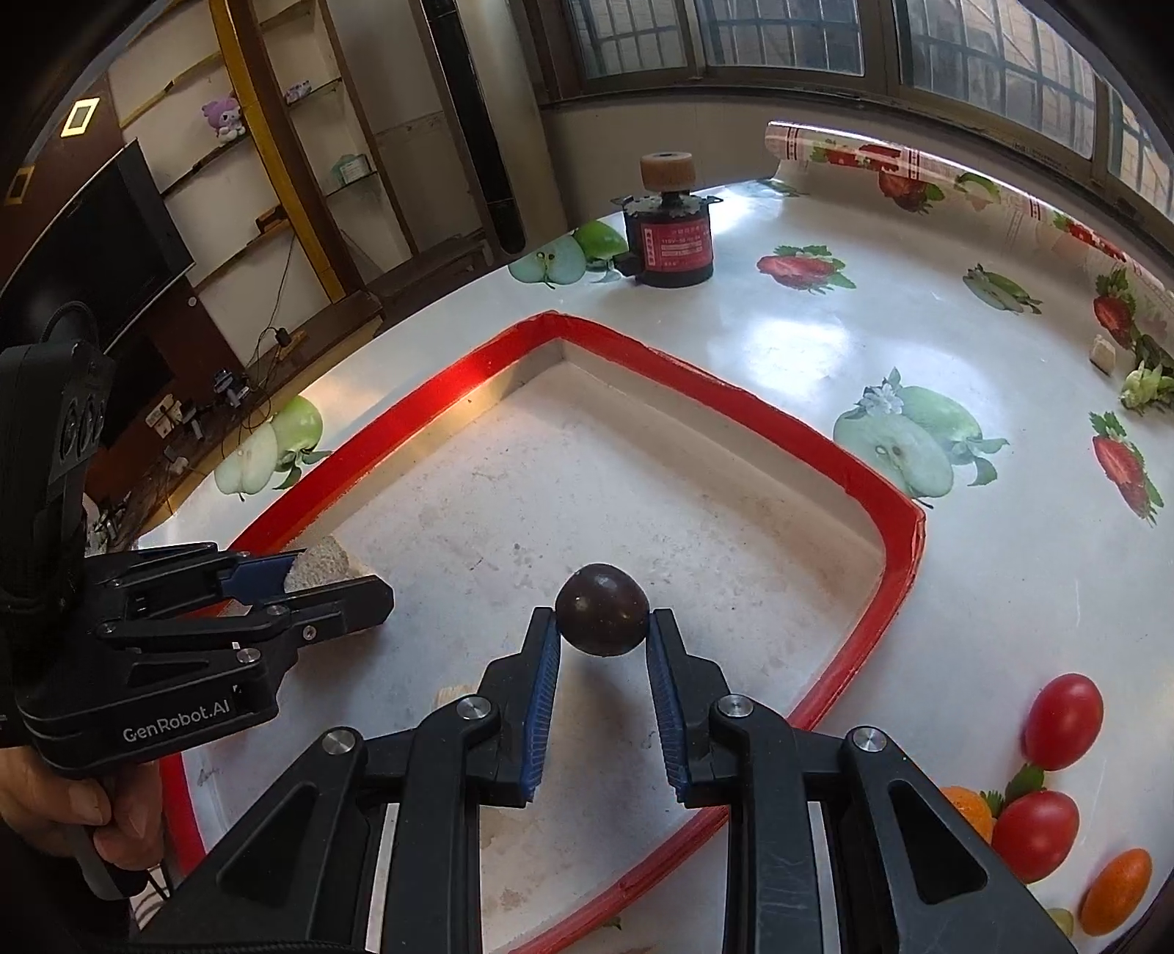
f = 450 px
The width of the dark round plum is 2.4 centimeters.
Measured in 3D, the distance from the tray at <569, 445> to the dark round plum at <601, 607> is 10.2 centimeters.
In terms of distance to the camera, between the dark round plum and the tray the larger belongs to the tray.
